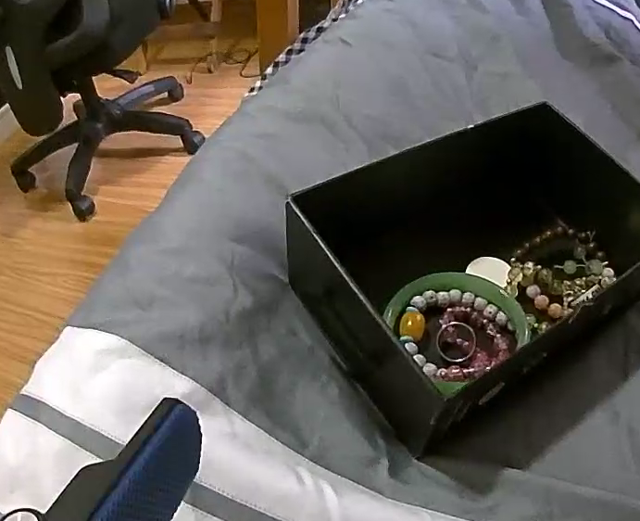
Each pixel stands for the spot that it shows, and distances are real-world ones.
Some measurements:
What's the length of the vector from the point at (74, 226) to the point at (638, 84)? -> 1.335 meters.
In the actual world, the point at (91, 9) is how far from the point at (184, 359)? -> 1.178 meters.
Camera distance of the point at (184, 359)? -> 0.244 meters.
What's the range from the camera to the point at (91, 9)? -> 1.140 meters.
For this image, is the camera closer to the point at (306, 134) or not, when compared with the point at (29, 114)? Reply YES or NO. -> YES.
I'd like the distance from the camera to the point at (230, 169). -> 0.338 meters.
